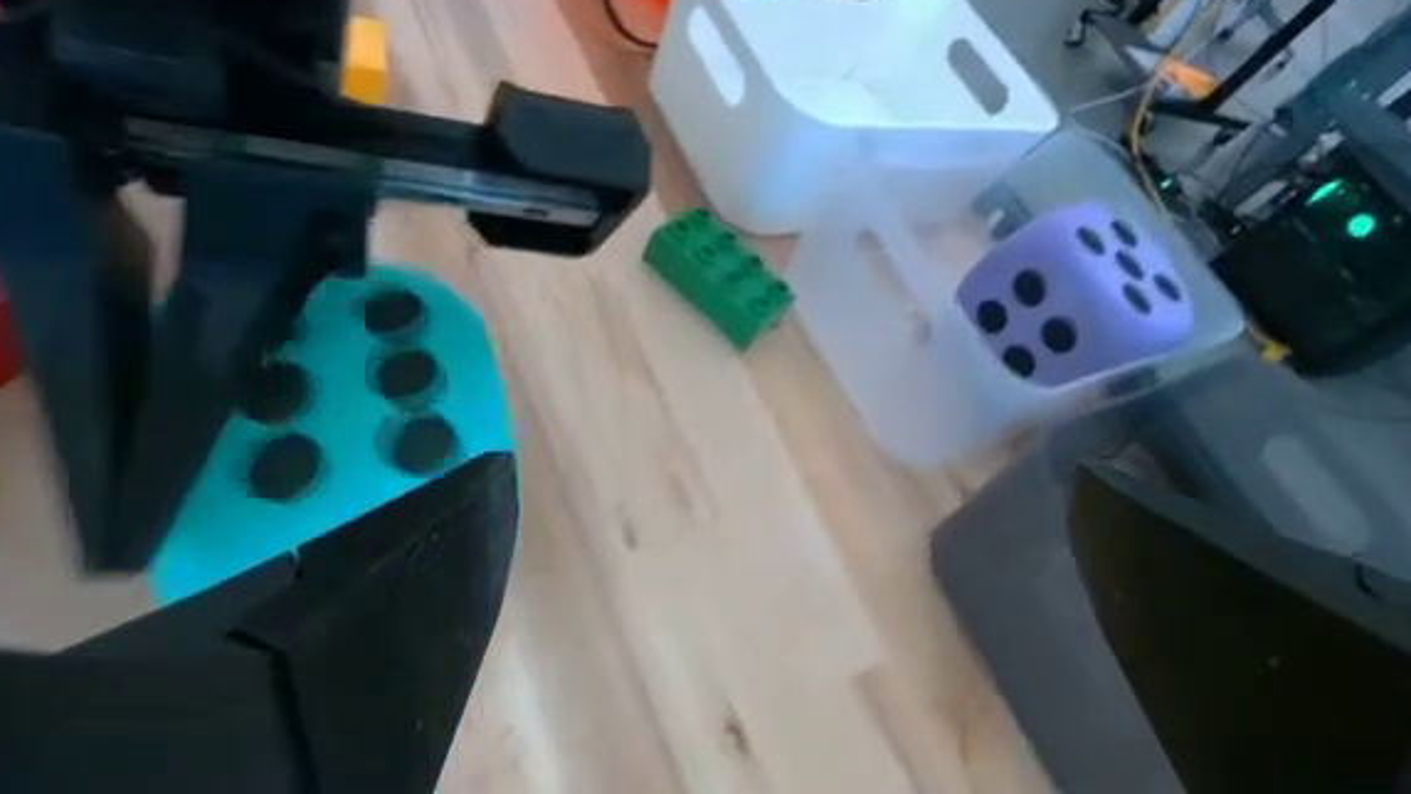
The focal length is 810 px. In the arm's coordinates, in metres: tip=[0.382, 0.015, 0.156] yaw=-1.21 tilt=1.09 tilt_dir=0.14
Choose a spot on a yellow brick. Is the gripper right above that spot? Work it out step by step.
Yellow brick: at (366, 65)
Going straight down, the gripper lands at: (530, 758)
Gap right in the image ~ -0.110 m
Gap up in the image ~ 0.236 m
Image right, in the arm's axes = (cos(yaw), sin(yaw)) = (cos(-1.21), sin(-1.21)) = (0.353, -0.936)
Image up, in the arm's axes = (-sin(yaw), cos(yaw)) = (0.936, 0.353)
Move = gap right * image right + gap up * image up = -0.110 * (0.353, -0.936) + 0.236 * (0.936, 0.353) = (0.182, 0.186) m
New position = tip + move = (0.382, 0.015) + (0.182, 0.186) = (0.564, 0.201) m
Distance to move = sqrt(0.182**2 + 0.186**2) = 0.260 m
Lined up (within 0.02 m)? 0.260 >= 0.02, so no
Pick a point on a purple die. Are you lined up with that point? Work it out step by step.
Purple die: at (1074, 299)
Going straight down, the gripper lands at: (530, 758)
Gap right in the image ~ 0.199 m
Gap up in the image ~ 0.189 m
Image right, in the arm's axes = (cos(yaw), sin(yaw)) = (cos(-1.21), sin(-1.21)) = (0.353, -0.936)
Image up, in the arm's axes = (-sin(yaw), cos(yaw)) = (0.936, 0.353)
Move = gap right * image right + gap up * image up = 0.199 * (0.353, -0.936) + 0.189 * (0.936, 0.353) = (0.247, -0.120) m
New position = tip + move = (0.382, 0.015) + (0.247, -0.120) = (0.629, -0.105) m
Distance to move = sqrt(0.247**2 + (-0.120)**2) = 0.275 m
Lined up (within 0.02 m)? 0.275 >= 0.02, so no
